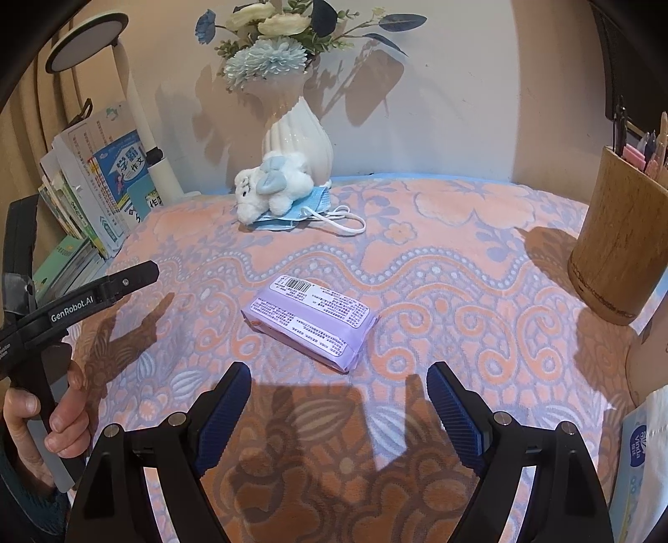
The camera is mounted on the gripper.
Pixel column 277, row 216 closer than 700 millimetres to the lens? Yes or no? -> yes
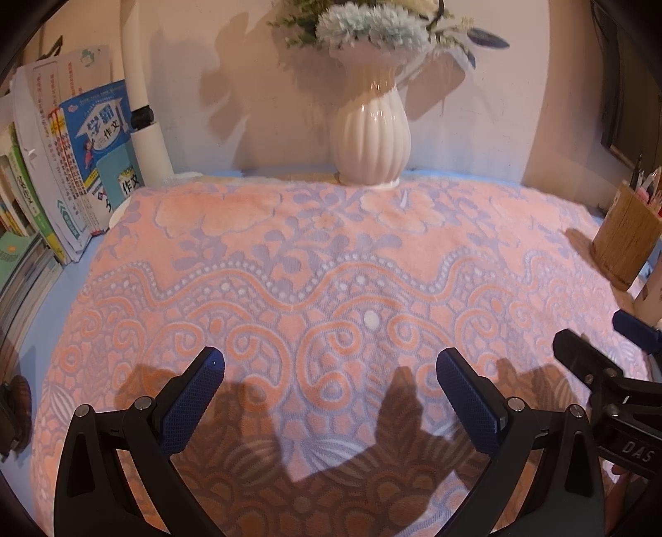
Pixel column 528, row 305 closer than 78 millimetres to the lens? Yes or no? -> no
